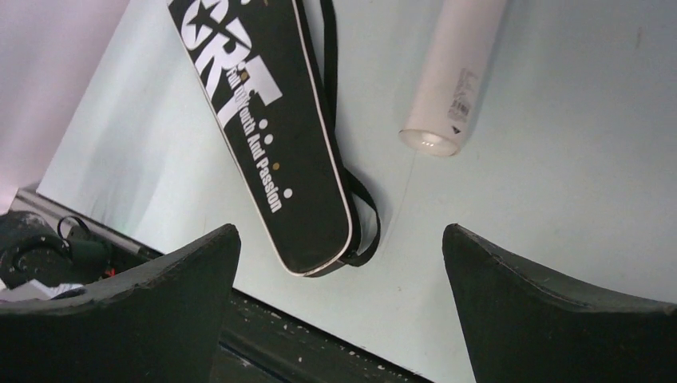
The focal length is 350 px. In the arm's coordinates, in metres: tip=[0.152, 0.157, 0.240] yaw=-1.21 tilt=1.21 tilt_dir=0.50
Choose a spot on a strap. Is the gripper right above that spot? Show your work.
Strap: pixel (356, 259)
Going straight down, the gripper lands at: (425, 271)
Offset right in the image ~ -0.066 m
Offset up in the image ~ 0.013 m
Image right, in the arm's axes = (cos(yaw), sin(yaw)) = (cos(-1.21), sin(-1.21)) = (0.353, -0.936)
Image up, in the arm's axes = (-sin(yaw), cos(yaw)) = (0.936, 0.353)
Move = offset right * image right + offset up * image up = -0.066 * (0.353, -0.936) + 0.013 * (0.936, 0.353) = (-0.011, 0.066) m
Goal = tip + move = (0.152, 0.157) + (-0.011, 0.066) = (0.141, 0.223) m
Distance to move = sqrt((-0.011)**2 + 0.066**2) = 0.067 m
Lined up (within 0.02 m)? 0.067 >= 0.02, so no
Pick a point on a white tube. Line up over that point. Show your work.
White tube: pixel (433, 133)
Going straight down, the gripper lands at: (425, 271)
Offset right in the image ~ 0.027 m
Offset up in the image ~ 0.123 m
Image right, in the arm's axes = (cos(yaw), sin(yaw)) = (cos(-1.21), sin(-1.21)) = (0.353, -0.936)
Image up, in the arm's axes = (-sin(yaw), cos(yaw)) = (0.936, 0.353)
Move = offset right * image right + offset up * image up = 0.027 * (0.353, -0.936) + 0.123 * (0.936, 0.353) = (0.125, 0.018) m
Goal = tip + move = (0.152, 0.157) + (0.125, 0.018) = (0.277, 0.175) m
Distance to move = sqrt(0.125**2 + 0.018**2) = 0.126 m
Lined up before the move (within 0.02 m)? 0.126 >= 0.02, so no
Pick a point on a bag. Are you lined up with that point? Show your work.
Bag: pixel (245, 36)
Going straight down, the gripper lands at: (425, 271)
Offset right in the image ~ -0.220 m
Offset up in the image ~ 0.334 m
Image right, in the arm's axes = (cos(yaw), sin(yaw)) = (cos(-1.21), sin(-1.21)) = (0.353, -0.936)
Image up, in the arm's axes = (-sin(yaw), cos(yaw)) = (0.936, 0.353)
Move = offset right * image right + offset up * image up = -0.220 * (0.353, -0.936) + 0.334 * (0.936, 0.353) = (0.235, 0.324) m
Goal = tip + move = (0.152, 0.157) + (0.235, 0.324) = (0.387, 0.481) m
Distance to move = sqrt(0.235**2 + 0.324**2) = 0.400 m
Lined up (within 0.02 m)? 0.400 >= 0.02, so no
